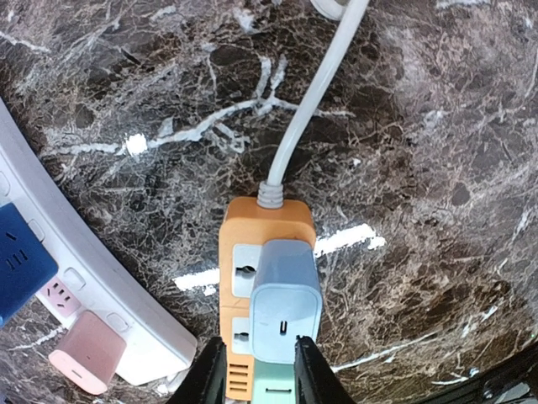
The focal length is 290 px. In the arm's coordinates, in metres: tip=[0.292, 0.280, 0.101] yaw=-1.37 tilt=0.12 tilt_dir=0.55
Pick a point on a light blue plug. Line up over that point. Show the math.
Light blue plug: pixel (286, 304)
Going straight down, the gripper lands at: (263, 321)
Offset right in the image ≈ 0.008 m
Offset up in the image ≈ 0.009 m
Image right, in the arm's axes = (cos(yaw), sin(yaw)) = (cos(-1.37), sin(-1.37)) = (0.199, -0.980)
Image up, in the arm's axes = (-sin(yaw), cos(yaw)) = (0.980, 0.199)
Move = offset right × image right + offset up × image up = 0.008 × (0.199, -0.980) + 0.009 × (0.980, 0.199) = (0.010, -0.006) m
Goal = tip + move = (0.292, 0.280) + (0.010, -0.006) = (0.302, 0.274) m
Length of the move = √(0.010² + (-0.006)²) = 0.012 m
Lined up already (within 0.02 m)? 0.012 < 0.02, so yes
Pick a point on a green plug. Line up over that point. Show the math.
Green plug: pixel (273, 391)
Going straight down, the gripper lands at: (263, 321)
Offset right in the image ≈ 0.005 m
Offset up in the image ≈ -0.047 m
Image right, in the arm's axes = (cos(yaw), sin(yaw)) = (cos(-1.37), sin(-1.37)) = (0.199, -0.980)
Image up, in the arm's axes = (-sin(yaw), cos(yaw)) = (0.980, 0.199)
Move = offset right × image right + offset up × image up = 0.005 × (0.199, -0.980) + (-0.047) × (0.980, 0.199) = (-0.045, -0.014) m
Goal = tip + move = (0.292, 0.280) + (-0.045, -0.014) = (0.247, 0.266) m
Length of the move = √((-0.045)² + (-0.014)²) = 0.047 m
Lined up already (within 0.02 m)? 0.047 ≥ 0.02, so no
